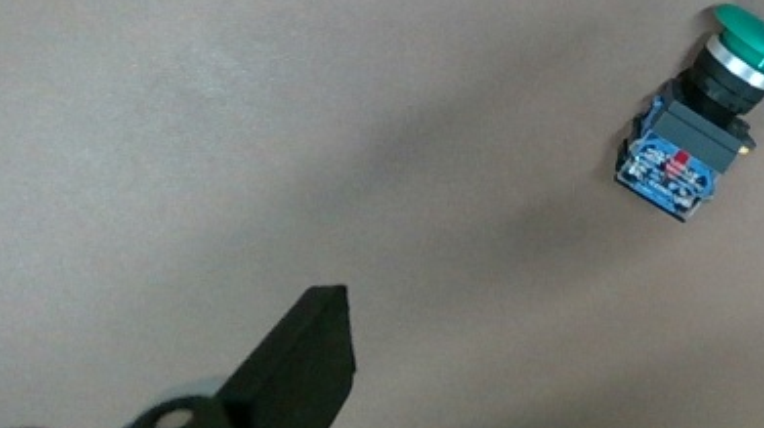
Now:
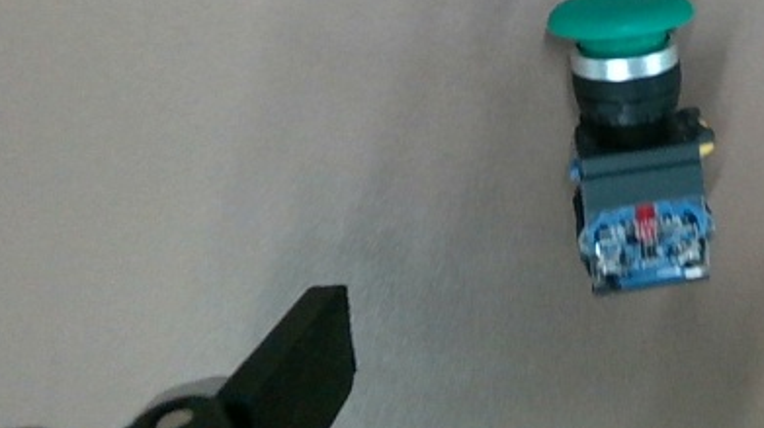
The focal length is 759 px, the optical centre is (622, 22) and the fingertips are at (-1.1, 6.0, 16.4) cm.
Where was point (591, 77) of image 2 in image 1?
[716, 57]
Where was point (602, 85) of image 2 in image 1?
[720, 66]
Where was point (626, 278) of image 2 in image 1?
[639, 185]
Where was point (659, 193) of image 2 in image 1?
[698, 153]
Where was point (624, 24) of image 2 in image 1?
[760, 43]
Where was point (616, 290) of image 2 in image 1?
[627, 187]
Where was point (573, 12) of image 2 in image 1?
[734, 13]
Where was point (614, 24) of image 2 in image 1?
[757, 39]
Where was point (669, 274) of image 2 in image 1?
[664, 203]
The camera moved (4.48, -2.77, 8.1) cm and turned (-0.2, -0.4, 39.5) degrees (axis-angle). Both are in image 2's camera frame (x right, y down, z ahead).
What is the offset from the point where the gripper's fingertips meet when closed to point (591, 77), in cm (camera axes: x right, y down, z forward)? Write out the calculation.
Match in image 1: (716, 57)
Lens distortion: small
Corrected for the turn = (716, 57) rotated by (0.2, 0.4, -39.5) degrees = (721, -15)
Parallax in x = 721 - 591 = 130 px
Pixels from centre = 721 - 622 = 99 px
Depth = (focal length × move right - pixels from centre × move ahead) / parallax = (759 × 4.48 - 99 × 8.1) / 130 = (3400.32 - 801.9) / 130 = 2598.42 / 130 = 20.0 cm
Right of the camera = (x - centre x) × depth / focal length = (591 - 622) × 20.0 / 759 = -0.8 cm
Down from the camera = (y - centre y) × depth / focal length = (77 - 22) × 20.0 / 759 = 1.4 cm
From the fingertips = (right, down, depth) - fingertips = (-0.8, 1.4, 20.0) - (-1.1, 6.0, 16.4) = (0.3, -4.6, 3.6) cm
Between the fingers? no
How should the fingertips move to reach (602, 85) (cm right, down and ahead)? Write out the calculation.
Match in image 1: (720, 66)
Lens distortion: small
Corrected for the turn = (720, 66) rotated by (0.2, 0.4, -39.5) degrees = (730, -11)
Parallax in x = 730 - 602 = 128 px
Pixels from centre = 730 - 622 = 108 px
Depth = (focal length × move right - pixels from centre × move ahead) / parallax = (759 × 4.48 - 108 × 8.1) / 128 = (3400.32 - 874.8) / 128 = 2525.52 / 128 = 19.7 cm
Right of the camera = (x - centre x) × depth / focal length = (602 - 622) × 19.7 / 759 = -0.5 cm
Down from the camera = (y - centre y) × depth / focal length = (85 - 22) × 19.7 / 759 = 1.6 cm
From the fingertips = (right, down, depth) - fingertips = (-0.5, 1.6, 19.7) - (-1.1, 6.0, 16.4) = (0.6, -4.4, 3.3) cm
Between the fingers? no
